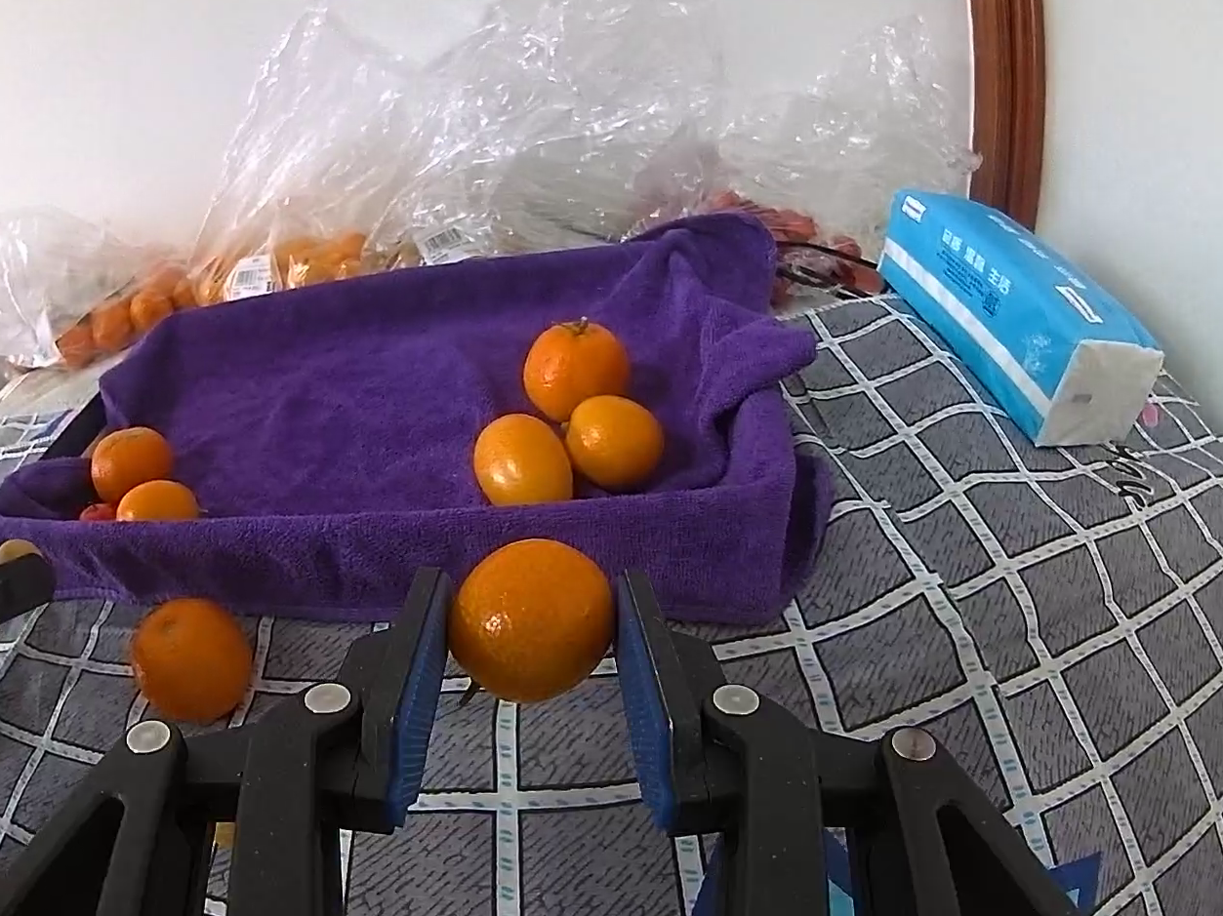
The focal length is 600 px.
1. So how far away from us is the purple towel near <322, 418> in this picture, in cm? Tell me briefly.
The purple towel near <322, 418> is at a depth of 27.6 centimetres.
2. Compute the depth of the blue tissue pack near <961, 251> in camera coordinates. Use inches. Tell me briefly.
The depth of the blue tissue pack near <961, 251> is 8.7 inches.
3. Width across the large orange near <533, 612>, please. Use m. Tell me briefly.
To fit around the large orange near <533, 612>, the fingers should spread 0.032 metres.
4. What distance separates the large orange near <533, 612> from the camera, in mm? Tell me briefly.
Seen from the camera, the large orange near <533, 612> lies at a depth of 103 millimetres.
